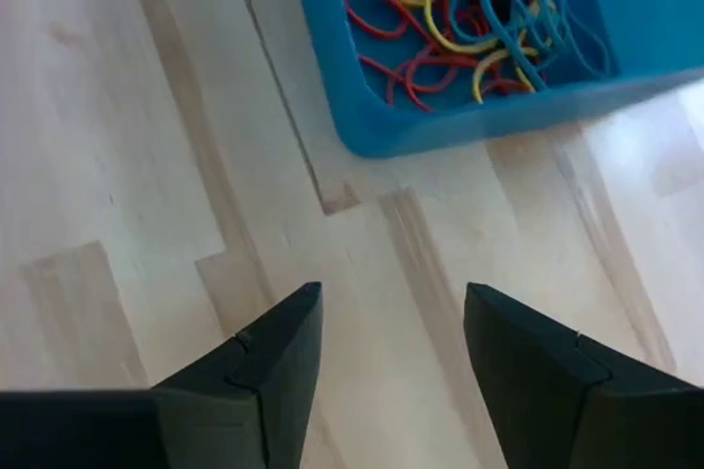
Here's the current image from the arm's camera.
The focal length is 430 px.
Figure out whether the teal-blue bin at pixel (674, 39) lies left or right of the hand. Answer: Right
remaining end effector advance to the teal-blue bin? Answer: 5.7 inches
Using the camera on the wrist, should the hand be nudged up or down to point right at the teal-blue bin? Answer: Up
